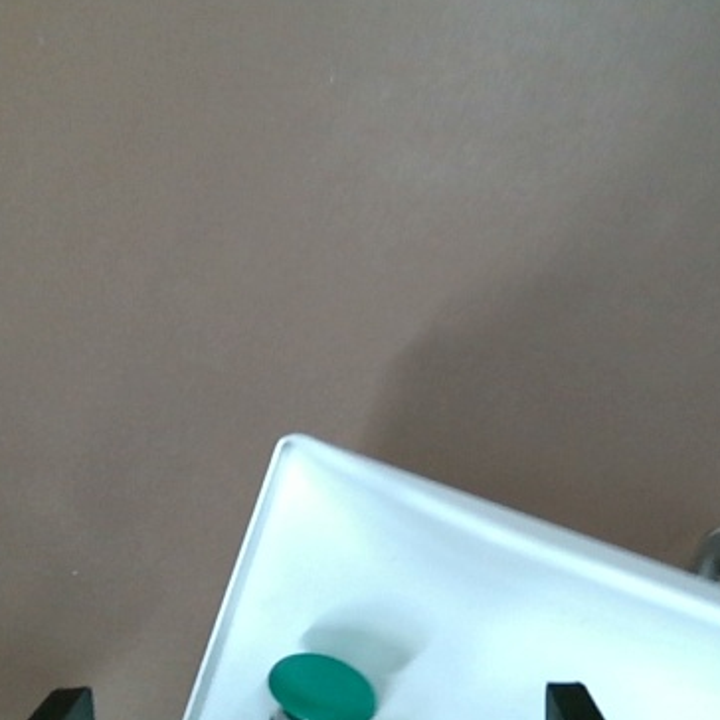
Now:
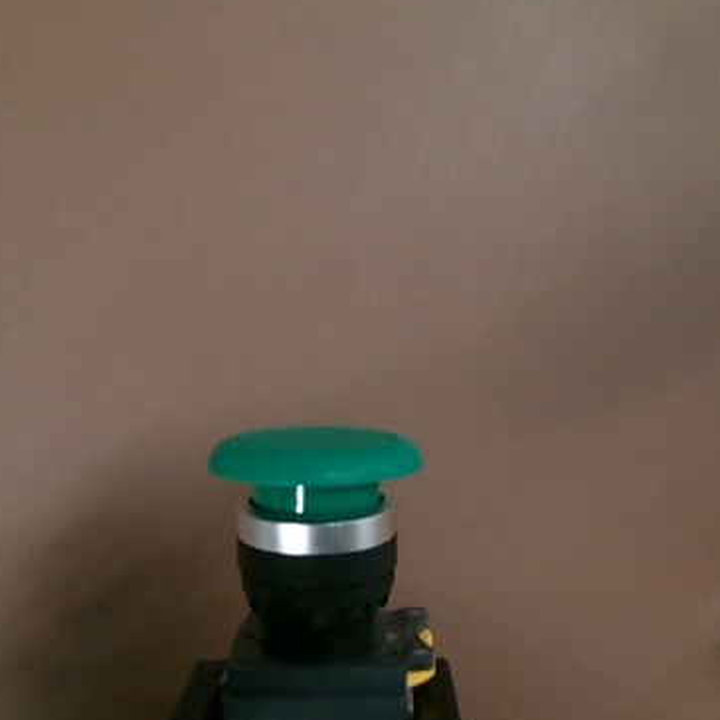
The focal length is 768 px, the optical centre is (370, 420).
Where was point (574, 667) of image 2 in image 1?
[701, 388]
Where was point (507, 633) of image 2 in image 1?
[612, 366]
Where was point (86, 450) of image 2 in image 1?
[122, 274]
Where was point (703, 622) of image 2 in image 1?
out of view
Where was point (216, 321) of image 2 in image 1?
[214, 104]
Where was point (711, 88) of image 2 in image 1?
out of view
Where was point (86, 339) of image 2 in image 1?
[94, 160]
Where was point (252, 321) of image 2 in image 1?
[250, 94]
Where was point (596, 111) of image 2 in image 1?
out of view
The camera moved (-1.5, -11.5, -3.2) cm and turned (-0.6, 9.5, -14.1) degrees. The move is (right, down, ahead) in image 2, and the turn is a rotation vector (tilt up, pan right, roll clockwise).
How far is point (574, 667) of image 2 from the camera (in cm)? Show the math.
In image 1: (701, 388)
Lens distortion: small
Without the rotation = (701, 388) rotated by (0.6, -9.5, 14.1) degrees = (559, 444)
Parallax in y = 444 − 667 = -223 px
Pixels from centre = 444 − 420 = 24 px
Depth = (focal length × move down − pixels from centre × move ahead) / parallax = (768 × (-11.5) − 24 × (-3.2)) / (-223) = (-8832 − (-76.8)) / (-223) = -8755.2 / (-223) = 39.3 cm
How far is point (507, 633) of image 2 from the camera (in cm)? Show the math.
In image 1: (612, 366)
Lens distortion: small
Without the rotation = (612, 366) rotated by (0.6, -9.5, 14.1) degrees = (486, 403)
Parallax in y = 403 − 633 = -230 px
Pixels from centre = 403 − 420 = -17 px
Depth = (focal length × move down − pixels from centre × move ahead) / parallax = (768 × (-11.5) − (-17) × (-3.2)) / (-230) = (-8832 − 54.4) / (-230) = -8886.4 / (-230) = 38.6 cm
